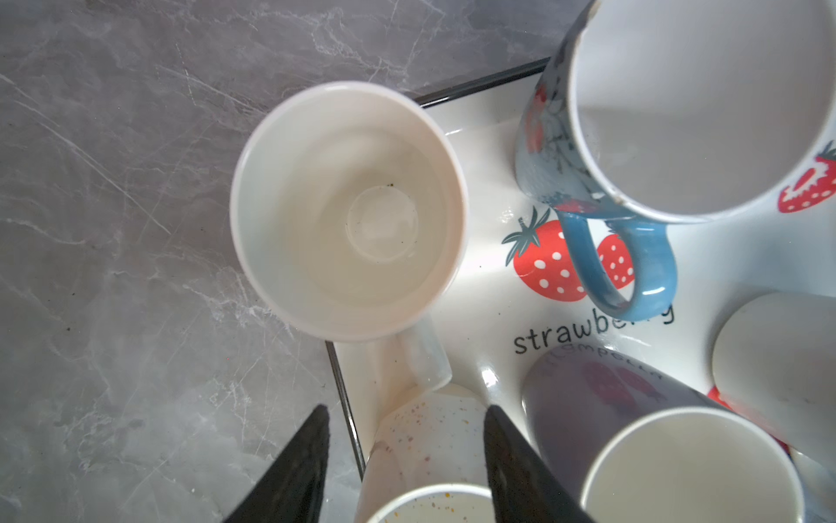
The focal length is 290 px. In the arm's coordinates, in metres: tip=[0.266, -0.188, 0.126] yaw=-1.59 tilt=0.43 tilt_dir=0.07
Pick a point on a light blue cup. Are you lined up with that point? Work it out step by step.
Light blue cup: pixel (651, 142)
Going straight down, the gripper lands at: (410, 329)
Offset right in the image ≈ 0.122 m
Offset up in the image ≈ 0.102 m
Image right, in the arm's axes = (cos(yaw), sin(yaw)) = (cos(-1.59), sin(-1.59)) = (-0.019, -1.000)
Image up, in the arm's axes = (-sin(yaw), cos(yaw)) = (1.000, -0.019)
Move = offset right × image right + offset up × image up = 0.122 × (-0.019, -1.000) + 0.102 × (1.000, -0.019) = (0.100, -0.124) m
New position = tip + move = (0.266, -0.188) + (0.100, -0.124) = (0.366, -0.312) m
Length of the move = √(0.100² + (-0.124)²) = 0.159 m
Lined up (within 0.02 m)? 0.159 ≥ 0.02, so no
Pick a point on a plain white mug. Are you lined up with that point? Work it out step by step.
Plain white mug: pixel (396, 220)
Going straight down, the gripper lands at: (410, 329)
Offset right in the image ≈ -0.009 m
Offset up in the image ≈ 0.069 m
Image right, in the arm's axes = (cos(yaw), sin(yaw)) = (cos(-1.59), sin(-1.59)) = (-0.019, -1.000)
Image up, in the arm's axes = (-sin(yaw), cos(yaw)) = (1.000, -0.019)
Move = offset right × image right + offset up × image up = -0.009 × (-0.019, -1.000) + 0.069 × (1.000, -0.019) = (0.069, 0.008) m
New position = tip + move = (0.266, -0.188) + (0.069, 0.008) = (0.335, -0.180) m
Length of the move = √(0.069² + 0.008²) = 0.069 m
Lined up (within 0.02 m)? 0.069 ≥ 0.02, so no
